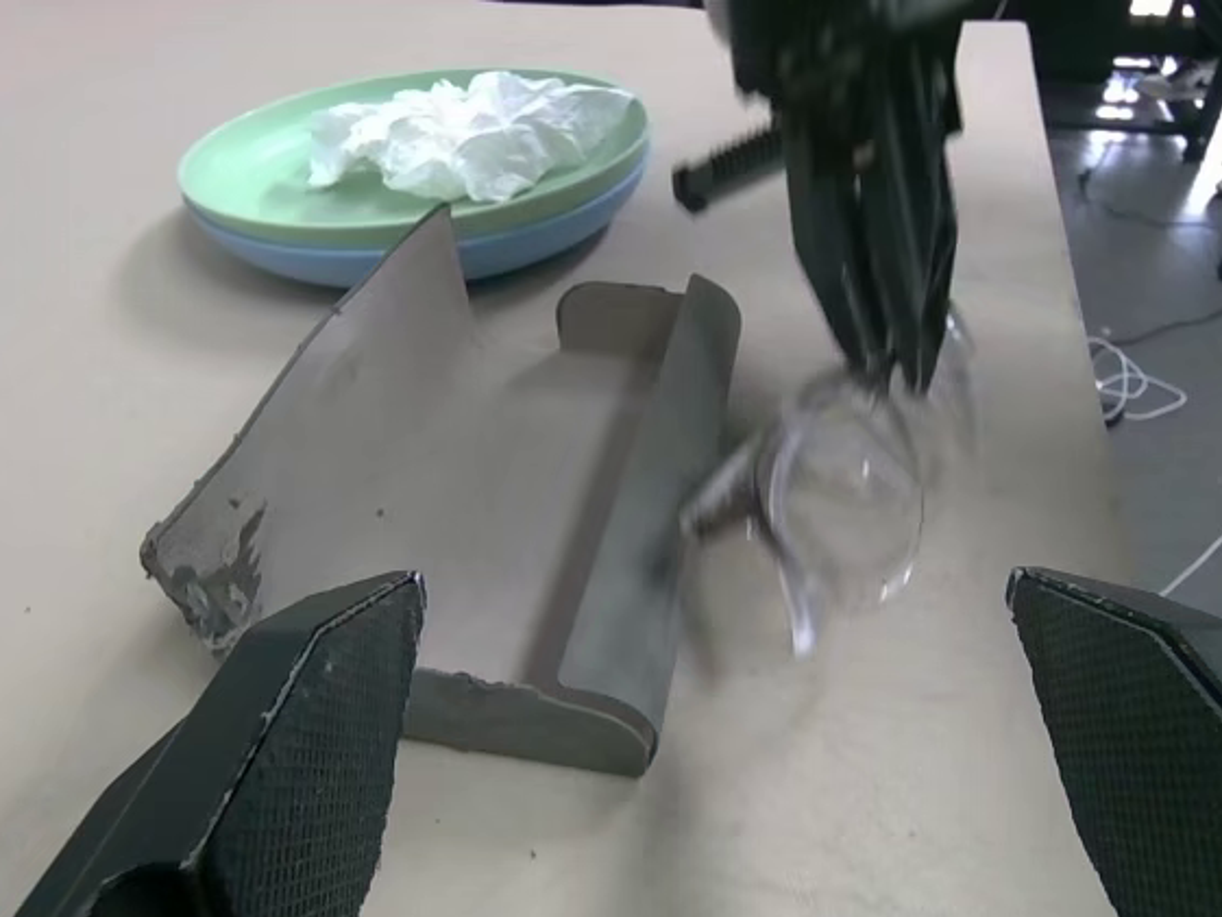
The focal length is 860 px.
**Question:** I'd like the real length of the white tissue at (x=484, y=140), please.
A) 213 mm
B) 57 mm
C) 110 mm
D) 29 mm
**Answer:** C

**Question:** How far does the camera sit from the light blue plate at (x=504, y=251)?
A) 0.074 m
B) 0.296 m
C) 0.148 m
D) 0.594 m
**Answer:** B

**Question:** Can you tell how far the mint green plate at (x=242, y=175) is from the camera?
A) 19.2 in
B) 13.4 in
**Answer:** B

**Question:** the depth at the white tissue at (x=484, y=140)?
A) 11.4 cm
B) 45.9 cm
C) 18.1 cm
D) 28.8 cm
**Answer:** D

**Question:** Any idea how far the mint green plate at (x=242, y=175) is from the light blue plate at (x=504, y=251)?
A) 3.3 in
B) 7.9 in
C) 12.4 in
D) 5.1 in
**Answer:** D

